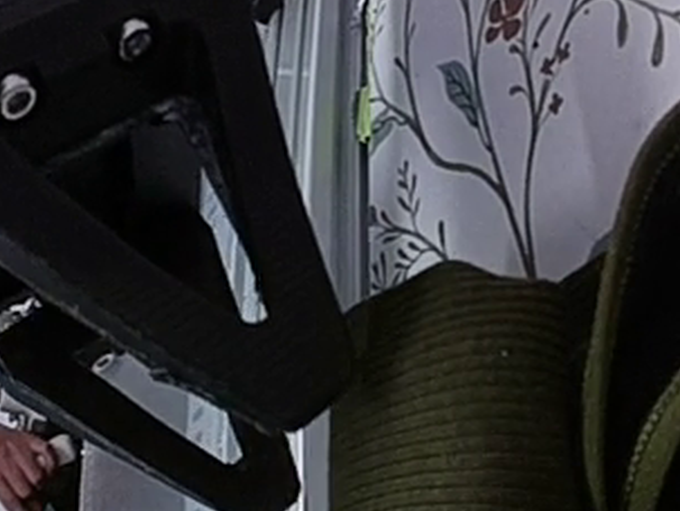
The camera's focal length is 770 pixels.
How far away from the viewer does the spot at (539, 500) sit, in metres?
approximately 0.087 metres
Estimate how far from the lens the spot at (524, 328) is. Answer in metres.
approximately 0.099 metres
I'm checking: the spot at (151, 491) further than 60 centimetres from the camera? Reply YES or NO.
NO
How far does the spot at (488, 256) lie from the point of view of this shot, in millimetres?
approximately 157 millimetres
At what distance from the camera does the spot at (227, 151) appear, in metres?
approximately 0.114 metres
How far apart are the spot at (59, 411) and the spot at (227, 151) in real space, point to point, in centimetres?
approximately 8.6 centimetres
